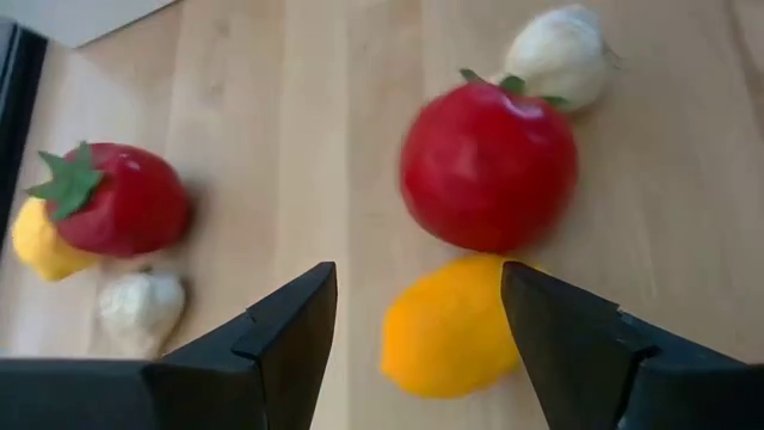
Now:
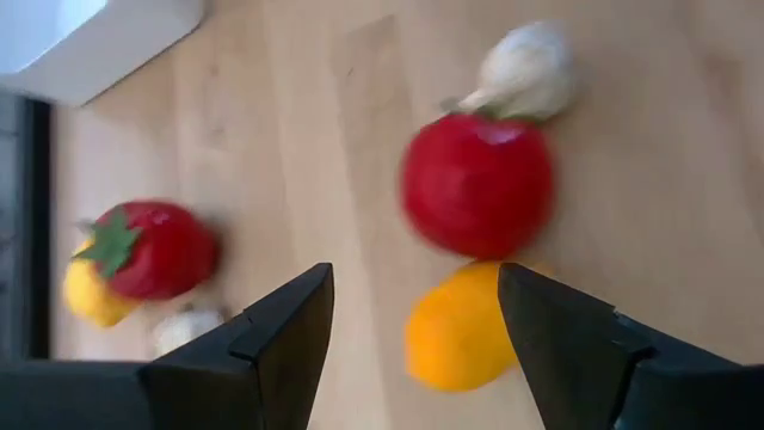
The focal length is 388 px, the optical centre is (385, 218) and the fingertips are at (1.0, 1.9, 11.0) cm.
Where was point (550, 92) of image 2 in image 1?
[581, 78]
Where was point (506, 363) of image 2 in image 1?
[494, 368]
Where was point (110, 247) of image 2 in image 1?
[69, 187]
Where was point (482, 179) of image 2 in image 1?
[498, 156]
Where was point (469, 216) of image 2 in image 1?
[478, 198]
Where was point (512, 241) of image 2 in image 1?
[519, 234]
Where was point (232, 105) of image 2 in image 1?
[235, 66]
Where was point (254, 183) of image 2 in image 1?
[244, 149]
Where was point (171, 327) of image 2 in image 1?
[124, 287]
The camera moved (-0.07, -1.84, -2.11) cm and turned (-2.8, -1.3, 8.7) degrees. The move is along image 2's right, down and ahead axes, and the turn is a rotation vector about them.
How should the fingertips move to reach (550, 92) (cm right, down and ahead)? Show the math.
In image 1: (581, 78)
Lens distortion: small
Without the rotation = (581, 78) rotated by (2.8, 1.3, -8.7) degrees = (571, 25)
Parallax in y = 25 − 92 = -67 px
Pixels from centre = 25 − 218 = -193 px
Depth = (focal length × move down − pixels from centre × move ahead) ÷ parallax = (388 × (-1.84) − (-193) × (-2.11)) ÷ (-67) = (-713.92 − 407.23) ÷ (-67) = -1121.15 ÷ (-67) = 16.7 cm
Right of the camera = (x − centre x) × depth ÷ focal length = (550 − 385) × 16.7 ÷ 388 = 7.1 cm
Down from the camera = (y − centre y) × depth ÷ focal length = (92 − 218) × 16.7 ÷ 388 = -5.4 cm
Offset = (right, down, depth) − fingertips = (7.1, -5.4, 16.7) − (1.0, 1.9, 11.0) = (6.1, -7.3, 5.7) cm
Between the fingers? no
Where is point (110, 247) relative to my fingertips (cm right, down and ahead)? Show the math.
In image 1: (69, 187)
Lens distortion: small
Without the rotation = (69, 187) rotated by (2.8, 1.3, -8.7) degrees = (80, 215)
Parallax in y = 215 − 247 = -32 px
Pixels from centre = 215 − 218 = -3 px
Depth = (focal length × move down − pixels from centre × move ahead) ÷ parallax = (388 × (-1.84) − (-3) × (-2.11)) ÷ (-32) = (-713.92 − 6.33) ÷ (-32) = -720.25 ÷ (-32) = 22.5 cm
Right of the camera ≈ -16.1 cm
Down from the camera ≈ 1.7 cm
Offset = (right, down, depth) − fingertips = (-16.1, 1.7, 22.5) − (1.0, 1.9, 11.0) = (-17.1, -0.2, 11.5) cm
Between the fingers? no
